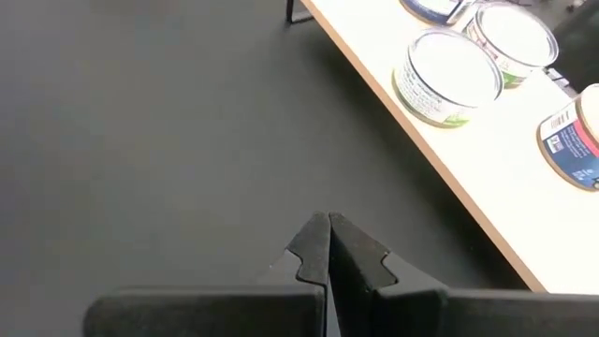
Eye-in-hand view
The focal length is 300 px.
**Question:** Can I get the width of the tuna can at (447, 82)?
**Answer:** About 72 millimeters, judging by the image.

